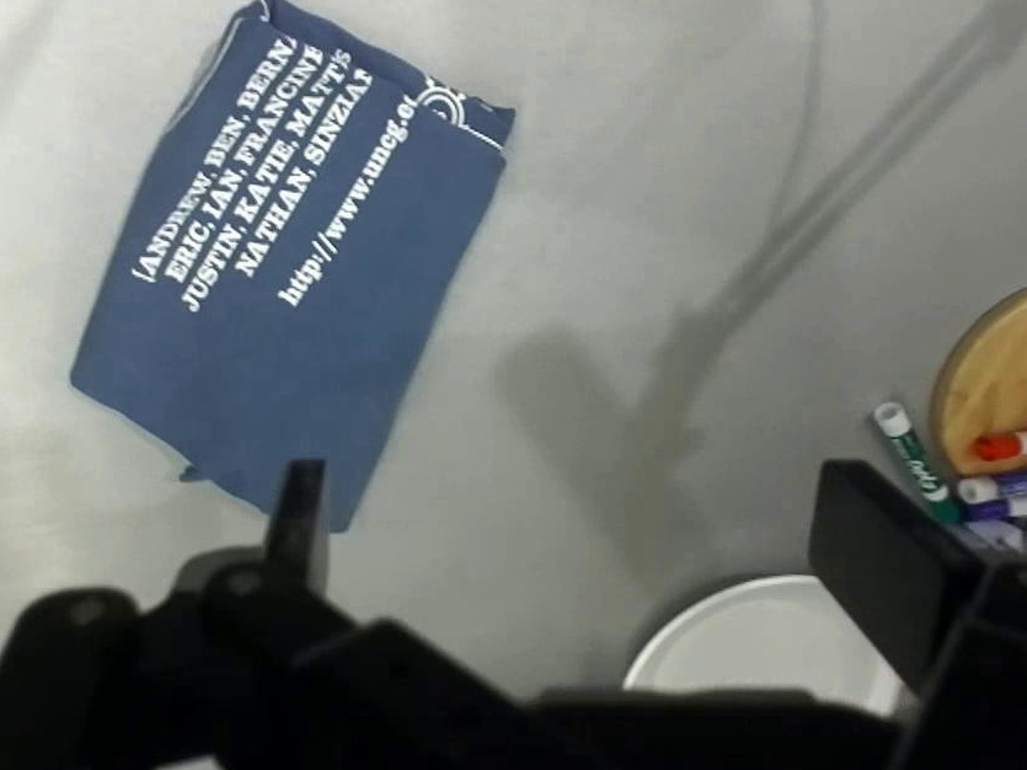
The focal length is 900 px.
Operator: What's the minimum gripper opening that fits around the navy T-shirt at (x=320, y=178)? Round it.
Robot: 7 inches
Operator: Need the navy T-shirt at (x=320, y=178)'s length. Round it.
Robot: 10 inches
